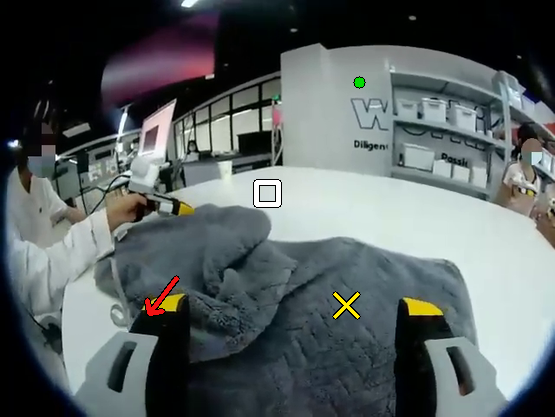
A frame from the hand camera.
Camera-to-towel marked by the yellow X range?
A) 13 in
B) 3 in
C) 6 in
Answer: C
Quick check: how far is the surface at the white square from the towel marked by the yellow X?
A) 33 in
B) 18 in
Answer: B
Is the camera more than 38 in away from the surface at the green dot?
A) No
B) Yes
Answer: B
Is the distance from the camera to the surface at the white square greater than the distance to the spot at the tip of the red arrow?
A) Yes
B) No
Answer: A
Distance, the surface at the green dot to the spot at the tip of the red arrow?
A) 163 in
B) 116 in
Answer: B
